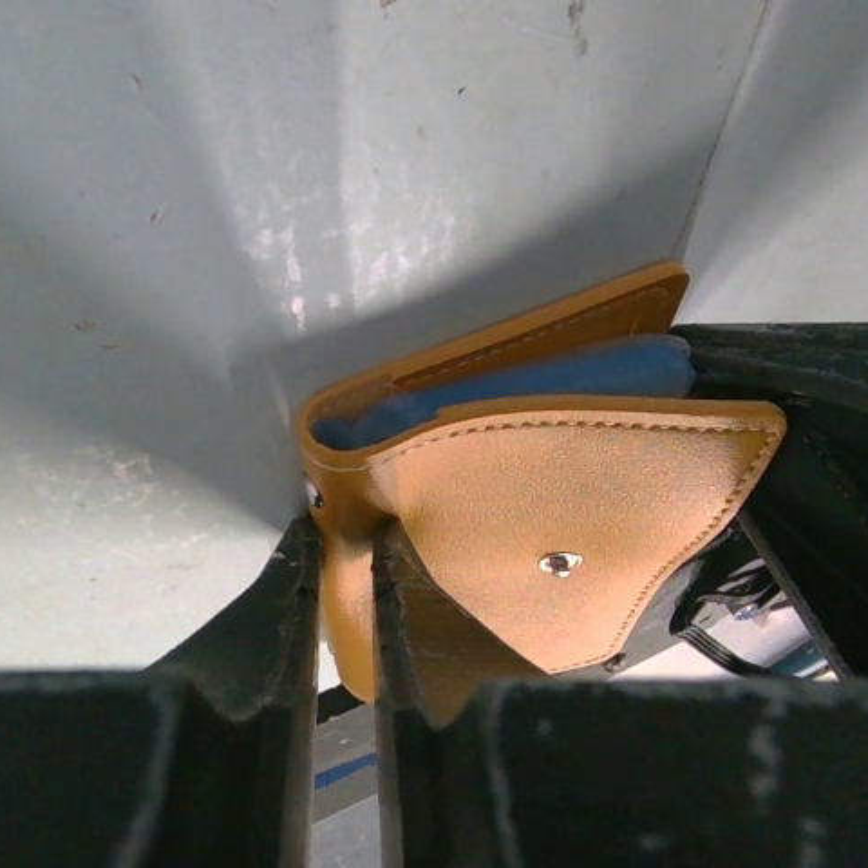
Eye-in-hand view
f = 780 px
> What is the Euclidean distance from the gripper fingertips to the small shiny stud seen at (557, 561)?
4.2 centimetres.
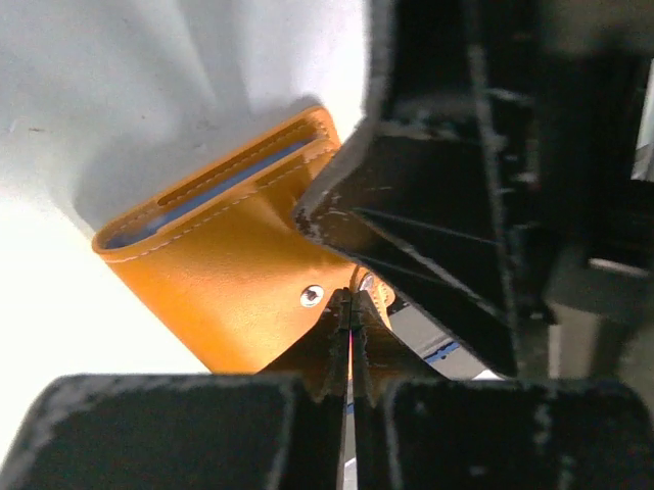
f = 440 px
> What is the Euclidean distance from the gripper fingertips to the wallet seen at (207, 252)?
5.0 centimetres.
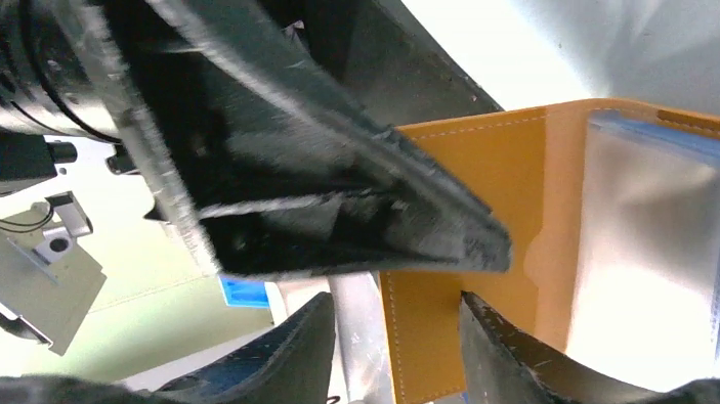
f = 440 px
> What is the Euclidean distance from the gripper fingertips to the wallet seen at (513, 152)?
6.0 centimetres.
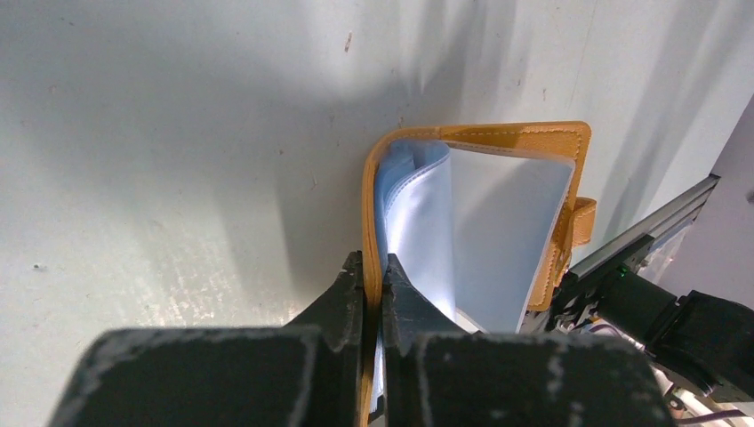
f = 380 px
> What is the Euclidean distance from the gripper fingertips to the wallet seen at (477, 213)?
4.4 centimetres.
